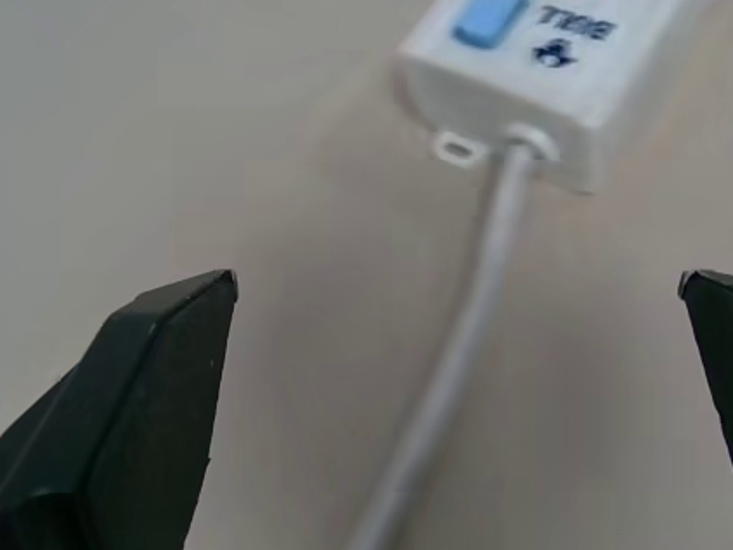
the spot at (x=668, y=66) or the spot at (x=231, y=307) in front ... the spot at (x=231, y=307)
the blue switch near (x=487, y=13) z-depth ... 6.5 in
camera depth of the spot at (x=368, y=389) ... 6.6 in
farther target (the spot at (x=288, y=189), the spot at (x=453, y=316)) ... the spot at (x=288, y=189)
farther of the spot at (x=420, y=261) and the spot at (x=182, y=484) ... the spot at (x=420, y=261)
